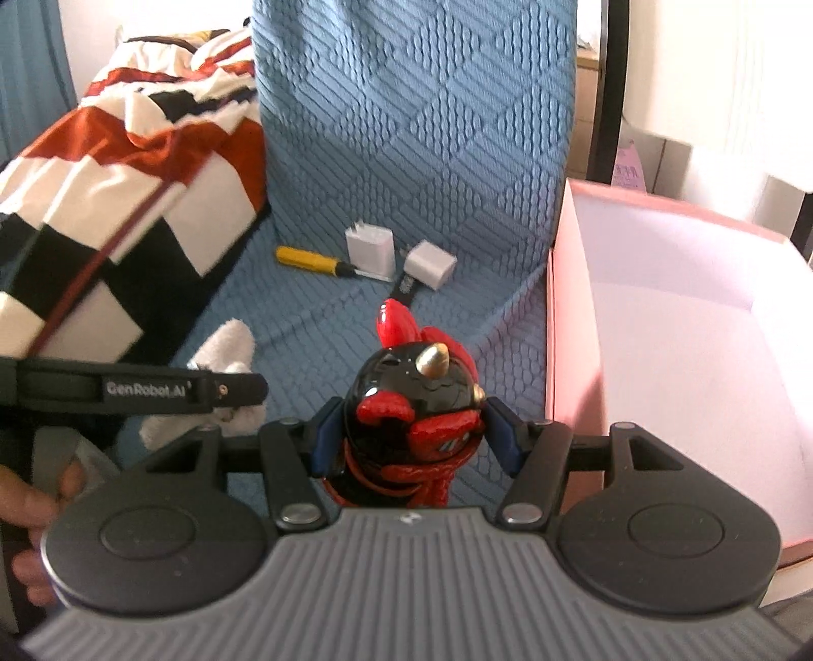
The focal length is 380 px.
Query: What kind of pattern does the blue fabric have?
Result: It has a quilted-looking geometric pattern of diamond and zigzag shapes.
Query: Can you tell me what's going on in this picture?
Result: A gripper holds a shiny round object above a blue textured cover, with a few small items lying behind it and an open pink-rimmed container to the right.
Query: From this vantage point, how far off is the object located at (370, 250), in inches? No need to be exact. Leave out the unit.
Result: 16
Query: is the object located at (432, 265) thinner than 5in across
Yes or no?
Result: yes
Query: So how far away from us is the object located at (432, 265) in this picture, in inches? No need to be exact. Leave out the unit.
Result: 16
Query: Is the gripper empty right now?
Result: No, it's holding something.
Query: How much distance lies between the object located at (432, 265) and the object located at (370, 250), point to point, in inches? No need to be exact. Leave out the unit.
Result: 3
